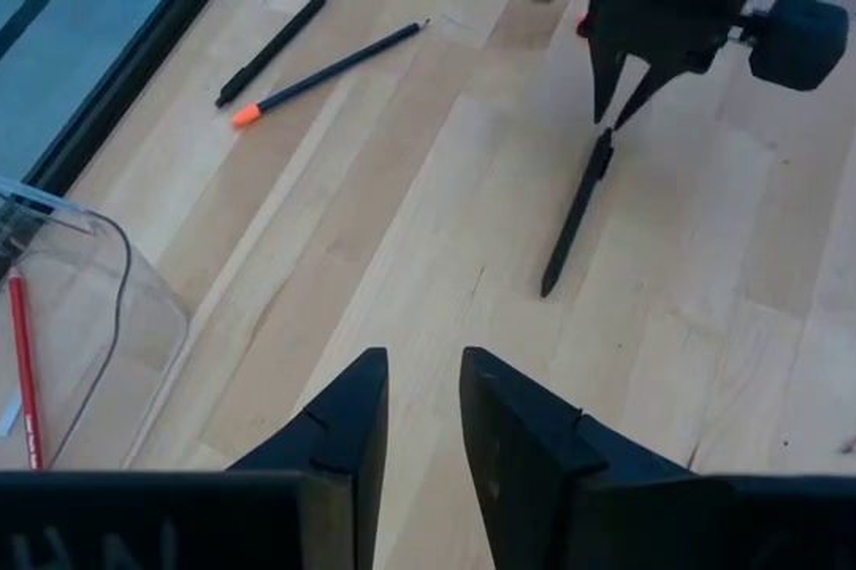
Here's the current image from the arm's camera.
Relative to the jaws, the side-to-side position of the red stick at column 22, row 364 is 25 cm left.
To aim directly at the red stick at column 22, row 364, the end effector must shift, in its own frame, down.
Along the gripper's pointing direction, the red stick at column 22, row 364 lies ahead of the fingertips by 21 cm.
